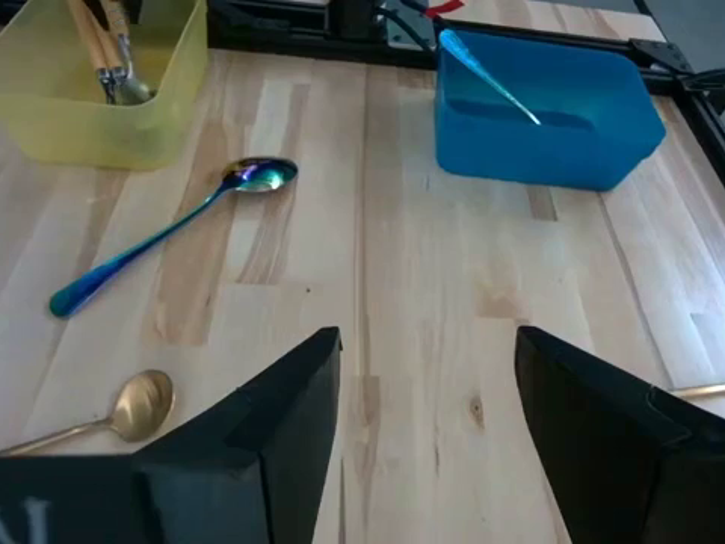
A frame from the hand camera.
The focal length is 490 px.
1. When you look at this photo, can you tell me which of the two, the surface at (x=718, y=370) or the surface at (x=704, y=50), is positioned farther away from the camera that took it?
the surface at (x=704, y=50)
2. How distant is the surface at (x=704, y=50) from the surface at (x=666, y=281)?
266.9 centimeters
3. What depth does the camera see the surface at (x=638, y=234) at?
40.2 centimeters
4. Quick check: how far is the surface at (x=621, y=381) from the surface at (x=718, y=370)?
33.7 centimeters
